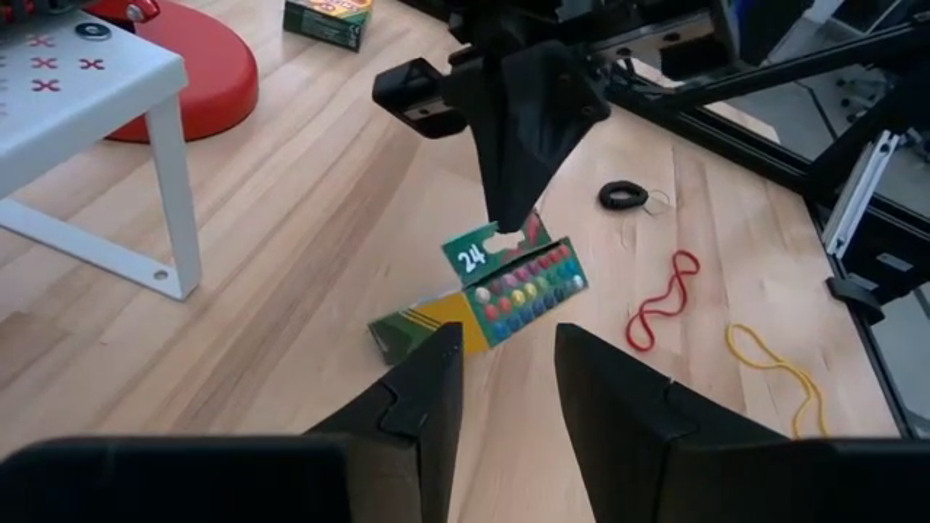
Please estimate the fingertips' distance from the box @ (518,282). Tell me briefly.
=> About 4.9 inches.
